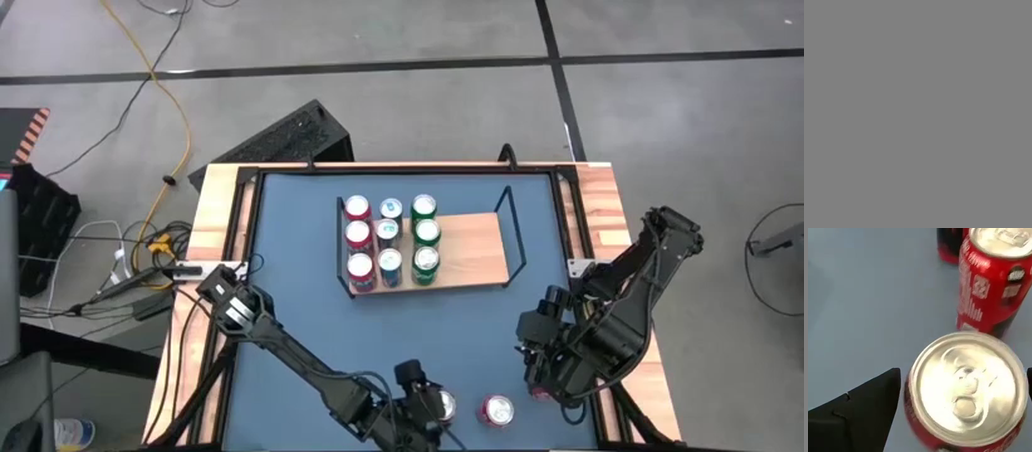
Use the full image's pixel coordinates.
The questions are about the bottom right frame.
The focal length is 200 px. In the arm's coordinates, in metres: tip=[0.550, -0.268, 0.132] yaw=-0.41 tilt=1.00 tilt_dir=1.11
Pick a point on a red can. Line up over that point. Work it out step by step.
Red can: at (963, 391)
Spot straight below the gripper: (964, 377)
Gap right in the picture ≈ -0.003 m
Gap up in the picture ≈ -0.013 m
Picture right, in the arm's axes = (cos(yaw), sin(yaw)) = (cos(-0.41), sin(-0.41)) = (0.917, -0.399)
Picture up, in the arm's axes = (-sin(yaw), cos(yaw)) = (0.399, 0.917)
Move = gap right * picture right + gap up * picture up = -0.003 * (0.917, -0.399) + (-0.013) * (0.399, 0.917) = (-0.008, -0.011) m
Goal = tip + move = (0.550, -0.268) + (-0.008, -0.011) = (0.542, -0.279) m
Distance to move = sqrt((-0.008)^2 + (-0.011)^2) = 0.014 m
Already lined up (within 0.02 m)? 0.014 < 0.02, so yes
